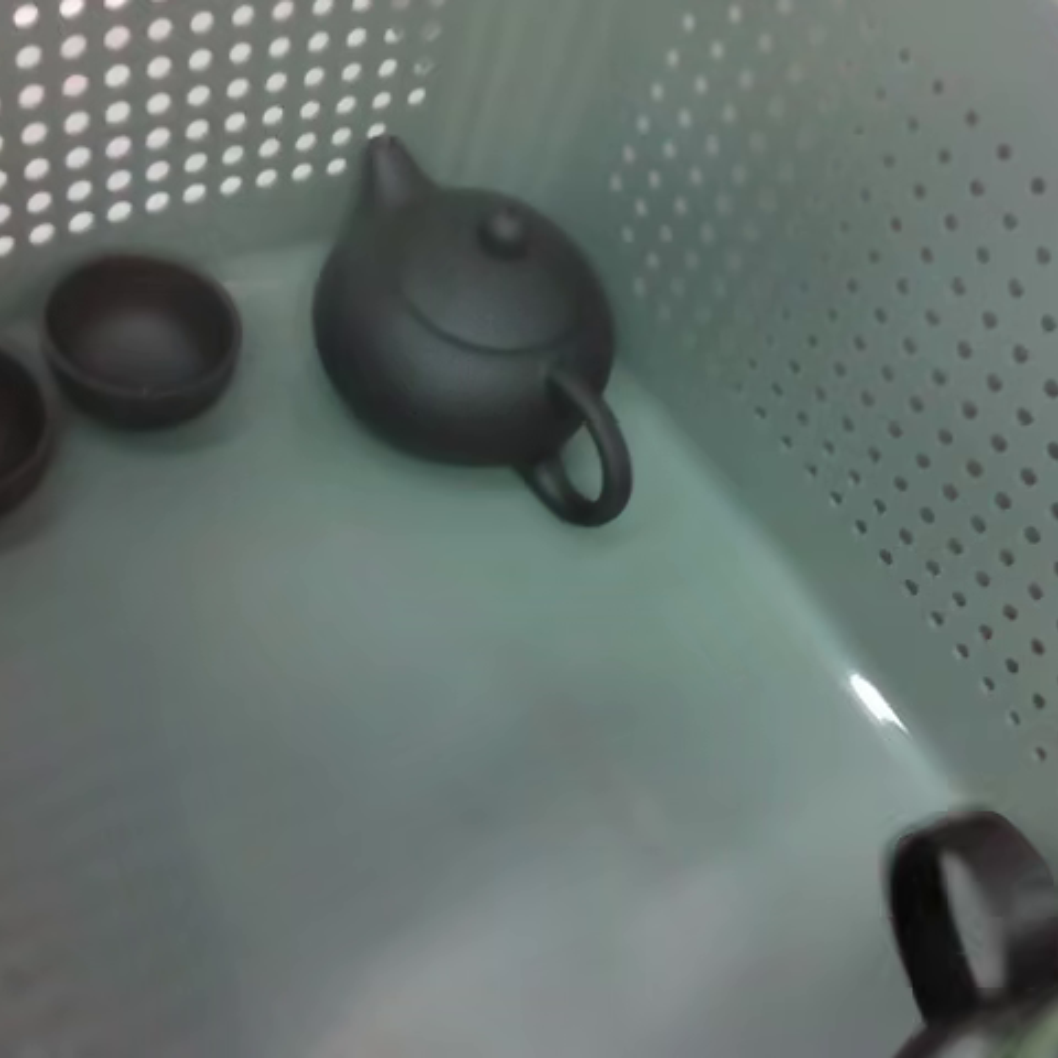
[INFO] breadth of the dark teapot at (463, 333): 7.9 centimetres.
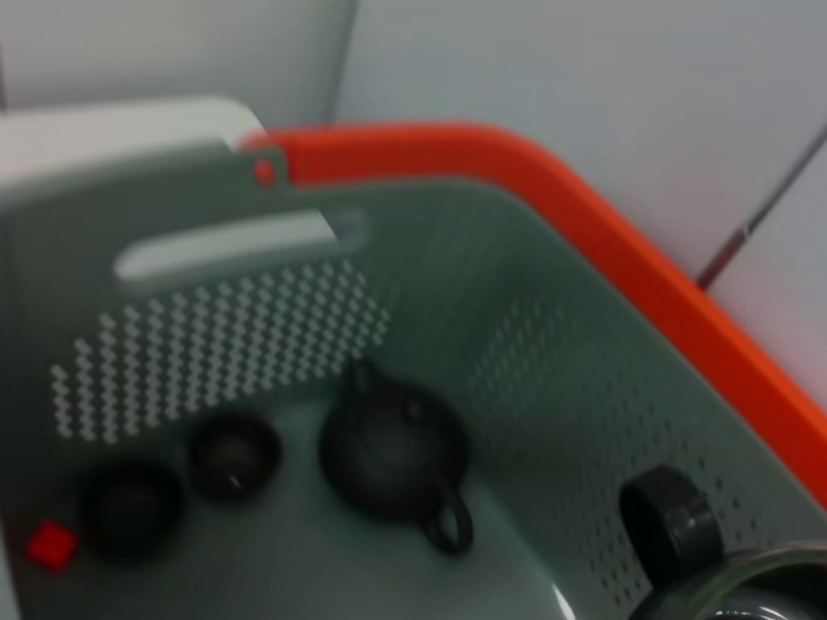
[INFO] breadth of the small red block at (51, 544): 2.1 centimetres.
